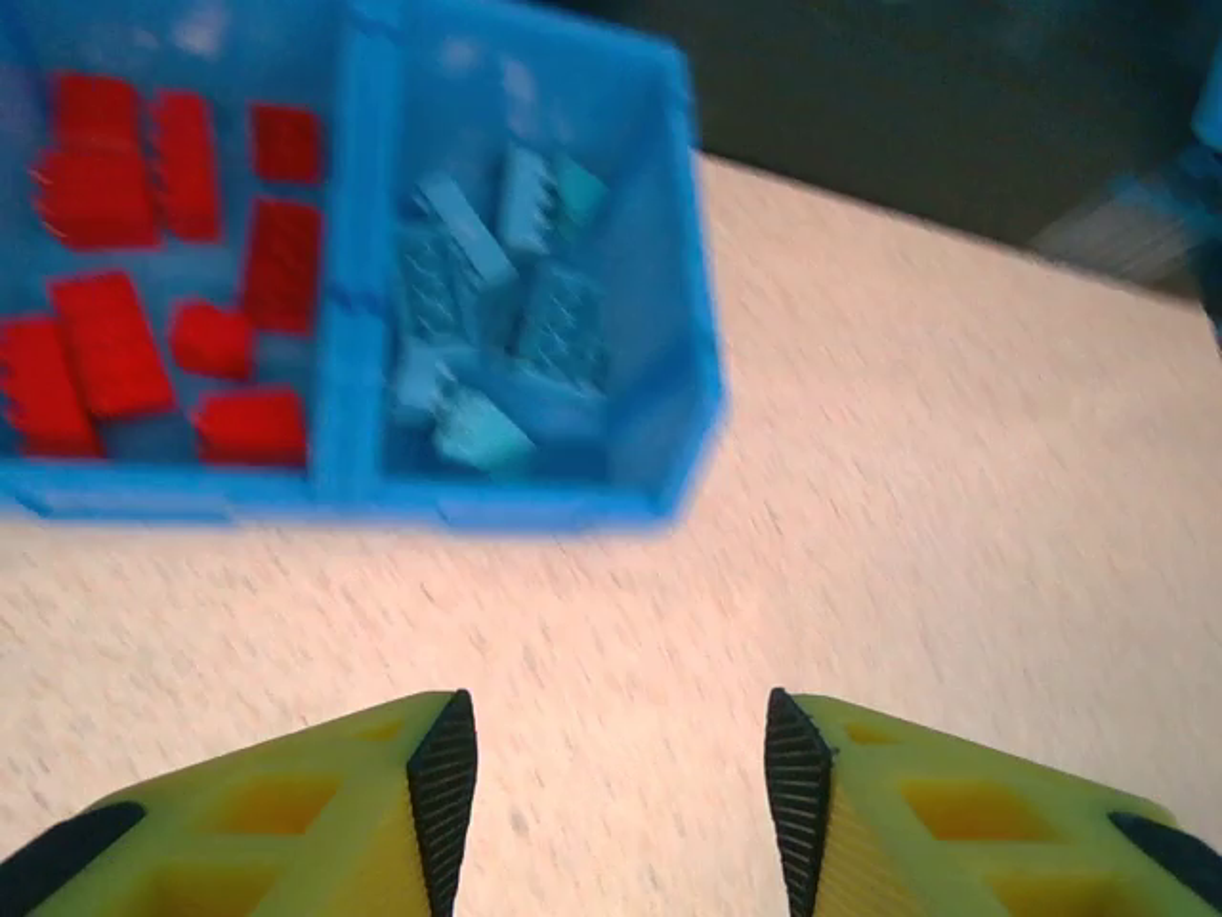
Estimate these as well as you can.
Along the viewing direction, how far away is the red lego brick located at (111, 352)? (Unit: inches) 12.4 in
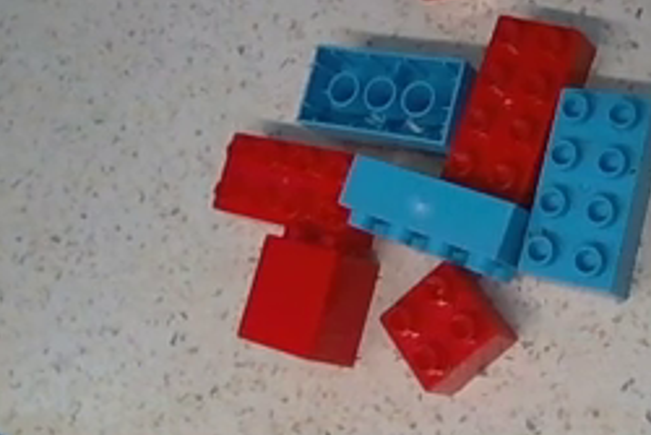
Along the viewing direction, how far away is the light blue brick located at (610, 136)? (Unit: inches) 12.9 in
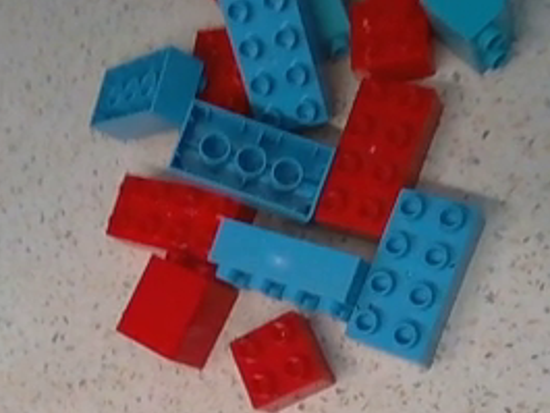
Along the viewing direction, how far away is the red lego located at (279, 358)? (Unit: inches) 13.1 in
